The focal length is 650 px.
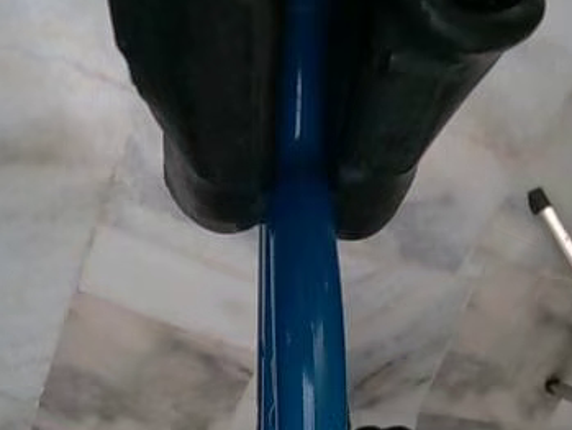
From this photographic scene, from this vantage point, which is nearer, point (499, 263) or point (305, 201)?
point (305, 201)

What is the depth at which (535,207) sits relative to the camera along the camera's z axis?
935 mm

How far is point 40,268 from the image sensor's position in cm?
83.2

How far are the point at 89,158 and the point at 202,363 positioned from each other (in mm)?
367

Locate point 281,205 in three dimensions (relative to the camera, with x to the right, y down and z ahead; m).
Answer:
(-0.001, -0.001, 0.080)

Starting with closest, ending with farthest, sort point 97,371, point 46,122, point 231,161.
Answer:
point 231,161, point 46,122, point 97,371

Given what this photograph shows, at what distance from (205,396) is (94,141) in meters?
0.453

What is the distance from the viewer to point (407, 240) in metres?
0.935

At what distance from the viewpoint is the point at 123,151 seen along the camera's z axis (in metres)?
0.778

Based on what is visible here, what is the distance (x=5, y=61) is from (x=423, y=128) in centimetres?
71.3

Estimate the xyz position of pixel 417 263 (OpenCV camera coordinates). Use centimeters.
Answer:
(19.3, 7.3, 96.2)

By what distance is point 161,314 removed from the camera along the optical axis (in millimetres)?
909

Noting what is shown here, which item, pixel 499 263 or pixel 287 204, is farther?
pixel 499 263

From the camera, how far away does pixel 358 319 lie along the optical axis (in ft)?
3.261

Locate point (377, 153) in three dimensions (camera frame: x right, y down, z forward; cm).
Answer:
(1.1, -0.7, 7.7)

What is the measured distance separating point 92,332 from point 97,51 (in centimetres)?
39.2

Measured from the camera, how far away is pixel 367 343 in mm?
1027

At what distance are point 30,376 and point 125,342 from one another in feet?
0.478

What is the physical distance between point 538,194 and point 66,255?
64.8cm

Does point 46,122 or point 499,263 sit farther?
point 499,263

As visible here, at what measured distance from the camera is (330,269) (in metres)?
0.077

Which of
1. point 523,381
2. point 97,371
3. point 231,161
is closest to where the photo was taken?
point 231,161

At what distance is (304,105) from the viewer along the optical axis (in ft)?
0.255
